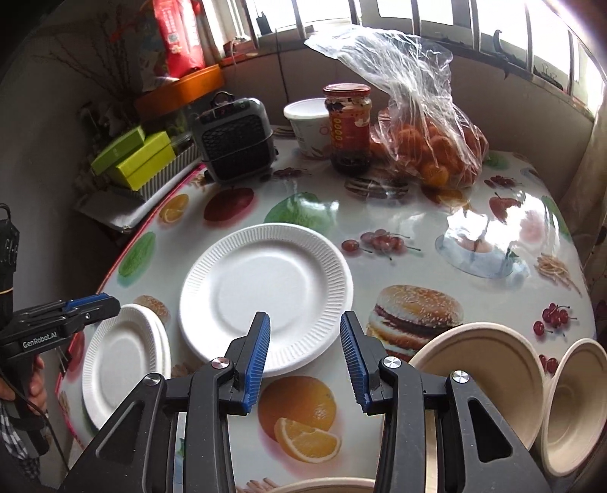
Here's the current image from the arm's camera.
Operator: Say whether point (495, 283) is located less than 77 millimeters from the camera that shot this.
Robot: No
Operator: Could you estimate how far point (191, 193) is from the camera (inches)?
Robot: 15.3 inches, roughly.
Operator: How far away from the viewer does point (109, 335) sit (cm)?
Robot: It's 22.2 centimeters away.
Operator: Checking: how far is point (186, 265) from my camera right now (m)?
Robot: 0.281 meters, roughly.
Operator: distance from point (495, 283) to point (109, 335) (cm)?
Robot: About 47.9 centimeters apart.
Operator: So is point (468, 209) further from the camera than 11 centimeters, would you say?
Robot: Yes
